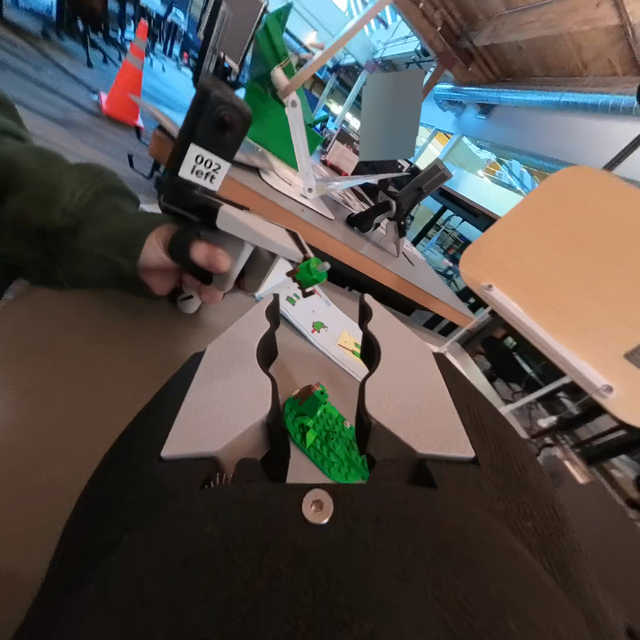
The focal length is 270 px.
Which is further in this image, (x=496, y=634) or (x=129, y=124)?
(x=129, y=124)

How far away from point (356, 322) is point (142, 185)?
1.933 meters

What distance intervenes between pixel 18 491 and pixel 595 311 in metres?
0.589

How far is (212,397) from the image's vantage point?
0.077m

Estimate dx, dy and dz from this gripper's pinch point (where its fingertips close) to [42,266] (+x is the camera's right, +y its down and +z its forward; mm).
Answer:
(-198, -25, 38)

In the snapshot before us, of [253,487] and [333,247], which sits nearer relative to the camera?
[253,487]

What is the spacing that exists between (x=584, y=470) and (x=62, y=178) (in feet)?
2.381

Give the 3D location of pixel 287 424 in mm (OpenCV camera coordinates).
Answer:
(-29, 91, 233)

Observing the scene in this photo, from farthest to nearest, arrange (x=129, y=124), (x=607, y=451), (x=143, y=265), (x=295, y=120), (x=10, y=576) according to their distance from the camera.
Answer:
(x=129, y=124) → (x=607, y=451) → (x=295, y=120) → (x=143, y=265) → (x=10, y=576)

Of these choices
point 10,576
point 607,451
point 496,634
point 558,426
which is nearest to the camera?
point 496,634

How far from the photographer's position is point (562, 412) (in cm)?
183.7

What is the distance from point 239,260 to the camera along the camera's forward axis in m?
0.186

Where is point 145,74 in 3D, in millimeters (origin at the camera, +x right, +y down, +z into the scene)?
(-2358, -3312, 3628)

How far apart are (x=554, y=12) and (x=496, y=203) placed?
2.193m

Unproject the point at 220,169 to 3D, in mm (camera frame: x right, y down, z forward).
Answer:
(-94, -141, 252)

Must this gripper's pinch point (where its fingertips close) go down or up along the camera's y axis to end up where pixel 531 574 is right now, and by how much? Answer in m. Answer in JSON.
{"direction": "down", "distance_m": 0.054}

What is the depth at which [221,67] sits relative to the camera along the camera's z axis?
1.264 meters

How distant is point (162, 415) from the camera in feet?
0.236

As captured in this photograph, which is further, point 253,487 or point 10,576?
point 10,576

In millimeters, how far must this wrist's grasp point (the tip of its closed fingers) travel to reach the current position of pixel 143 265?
154

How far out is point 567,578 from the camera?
0.146 ft

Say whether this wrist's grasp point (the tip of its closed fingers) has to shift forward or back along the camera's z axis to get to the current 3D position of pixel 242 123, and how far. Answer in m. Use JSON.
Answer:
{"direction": "forward", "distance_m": 0.079}

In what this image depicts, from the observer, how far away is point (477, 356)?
2381 mm

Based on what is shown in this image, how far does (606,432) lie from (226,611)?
278.0 centimetres

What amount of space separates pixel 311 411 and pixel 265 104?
2.342 feet

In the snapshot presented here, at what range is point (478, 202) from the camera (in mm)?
4895

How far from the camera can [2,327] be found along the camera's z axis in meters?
0.171
